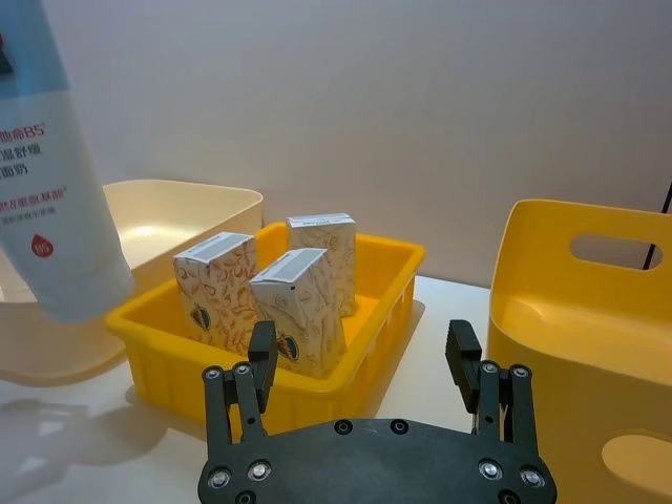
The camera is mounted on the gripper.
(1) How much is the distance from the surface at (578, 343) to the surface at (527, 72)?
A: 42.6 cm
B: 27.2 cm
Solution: B
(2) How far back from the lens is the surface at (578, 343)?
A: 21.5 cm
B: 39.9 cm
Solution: B
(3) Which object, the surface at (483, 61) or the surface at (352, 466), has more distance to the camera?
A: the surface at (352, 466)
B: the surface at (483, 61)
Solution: B
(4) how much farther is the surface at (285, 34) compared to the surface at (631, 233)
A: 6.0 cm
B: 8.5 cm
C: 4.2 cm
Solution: B
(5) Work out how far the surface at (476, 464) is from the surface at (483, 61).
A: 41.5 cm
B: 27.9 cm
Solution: A
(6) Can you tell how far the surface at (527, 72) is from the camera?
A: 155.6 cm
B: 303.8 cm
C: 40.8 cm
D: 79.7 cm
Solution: C
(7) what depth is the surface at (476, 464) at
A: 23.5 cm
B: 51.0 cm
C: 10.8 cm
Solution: C
